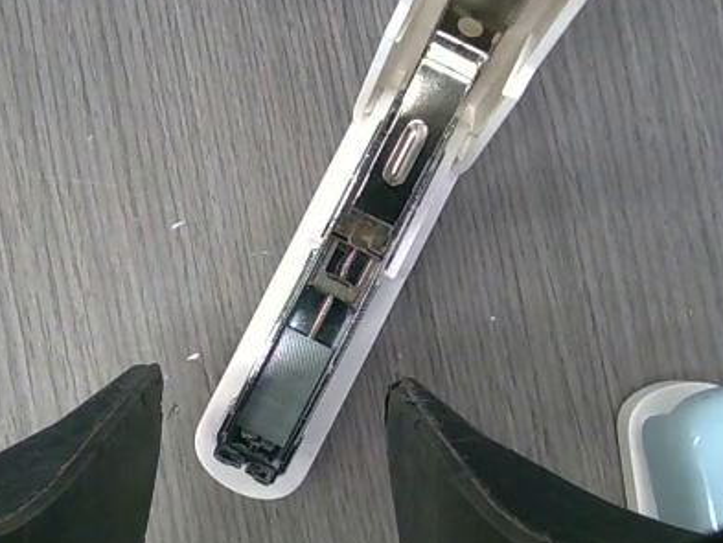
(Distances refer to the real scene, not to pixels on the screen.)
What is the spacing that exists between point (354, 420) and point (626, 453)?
0.067m

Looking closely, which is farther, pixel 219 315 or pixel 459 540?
pixel 219 315

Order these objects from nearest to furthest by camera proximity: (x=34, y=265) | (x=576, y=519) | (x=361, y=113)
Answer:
1. (x=576, y=519)
2. (x=361, y=113)
3. (x=34, y=265)

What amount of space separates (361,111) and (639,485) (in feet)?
0.365

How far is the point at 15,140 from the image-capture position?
0.183 metres

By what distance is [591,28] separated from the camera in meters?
0.196

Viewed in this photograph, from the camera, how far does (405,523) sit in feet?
0.406

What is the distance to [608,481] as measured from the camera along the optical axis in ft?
0.622

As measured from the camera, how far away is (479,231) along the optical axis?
0.191 meters

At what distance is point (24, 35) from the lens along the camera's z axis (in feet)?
0.605

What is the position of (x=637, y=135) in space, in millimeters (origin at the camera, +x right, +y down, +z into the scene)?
(70, -35, 195)

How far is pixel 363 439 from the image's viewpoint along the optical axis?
0.608 feet

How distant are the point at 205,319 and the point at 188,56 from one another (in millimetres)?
69

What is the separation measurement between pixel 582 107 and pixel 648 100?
0.017m

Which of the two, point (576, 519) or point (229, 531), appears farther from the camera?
point (229, 531)

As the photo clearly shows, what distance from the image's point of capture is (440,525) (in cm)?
9.5

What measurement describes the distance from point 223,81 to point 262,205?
0.034 m

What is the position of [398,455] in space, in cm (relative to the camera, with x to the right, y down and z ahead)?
(0.6, 3.3, 13.0)

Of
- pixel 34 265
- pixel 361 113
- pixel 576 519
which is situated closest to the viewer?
pixel 576 519

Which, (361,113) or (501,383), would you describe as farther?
(501,383)

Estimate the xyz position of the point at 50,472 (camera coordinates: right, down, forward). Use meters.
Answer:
(-0.039, 0.025, 0.086)

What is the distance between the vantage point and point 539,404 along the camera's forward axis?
18.9cm
